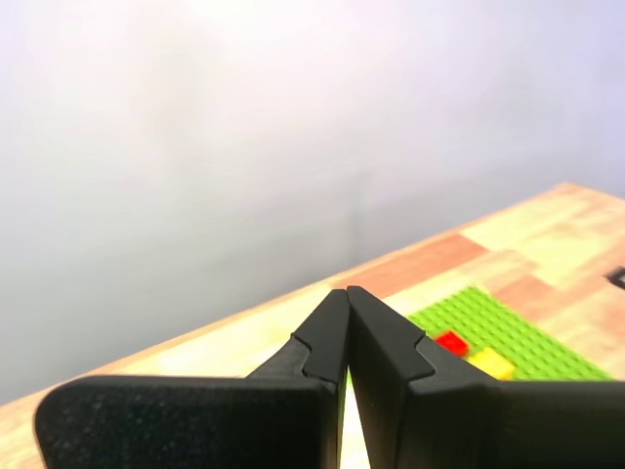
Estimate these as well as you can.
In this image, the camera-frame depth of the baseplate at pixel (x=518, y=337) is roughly 19.3 inches.
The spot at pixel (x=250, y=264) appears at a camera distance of 46.5 inches.
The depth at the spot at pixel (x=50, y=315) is 37.8 inches.
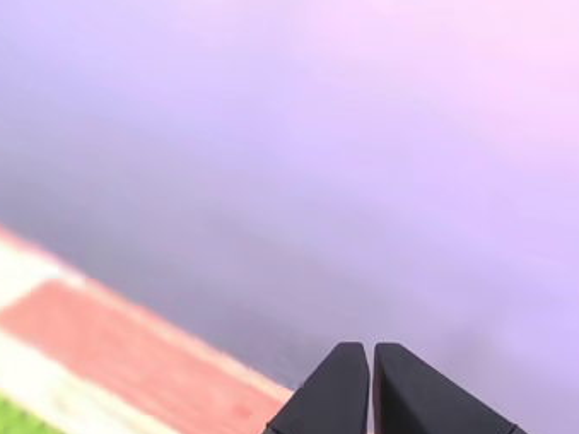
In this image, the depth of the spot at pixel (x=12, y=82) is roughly 49.4 inches.
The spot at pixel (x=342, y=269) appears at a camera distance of 44.2 inches.
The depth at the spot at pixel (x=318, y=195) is 42.8 inches.
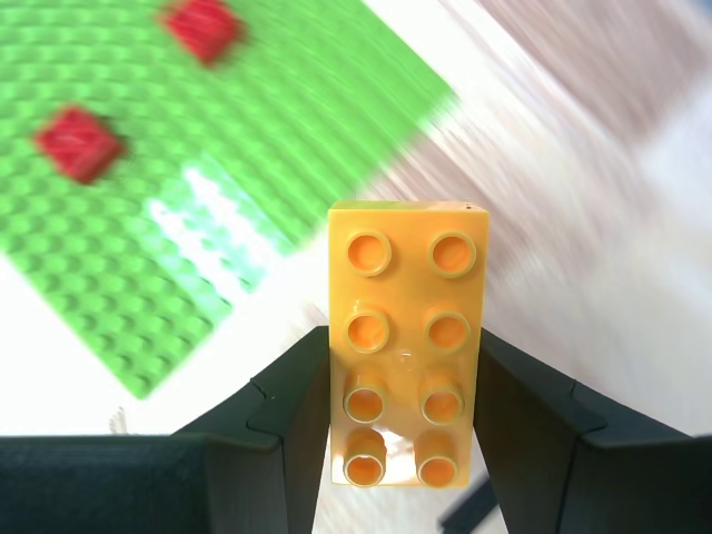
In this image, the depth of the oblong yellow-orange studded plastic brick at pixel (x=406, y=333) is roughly 3.7 inches.
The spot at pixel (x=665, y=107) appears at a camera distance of 10.2 inches.
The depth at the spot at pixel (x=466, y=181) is 10.2 inches.
